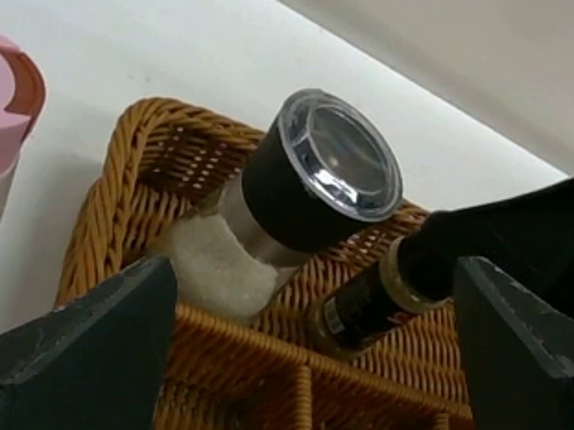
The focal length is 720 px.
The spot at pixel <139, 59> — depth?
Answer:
About 46.3 cm.
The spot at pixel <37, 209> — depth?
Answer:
About 36.0 cm.
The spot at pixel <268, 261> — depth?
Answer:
About 30.8 cm.
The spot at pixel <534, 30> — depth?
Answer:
About 65.7 cm.
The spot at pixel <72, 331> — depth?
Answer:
About 10.4 cm.
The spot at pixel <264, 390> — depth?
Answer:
About 33.3 cm.
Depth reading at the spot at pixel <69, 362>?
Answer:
About 9.9 cm.
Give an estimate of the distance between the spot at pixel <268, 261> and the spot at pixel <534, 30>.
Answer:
About 46.5 cm.
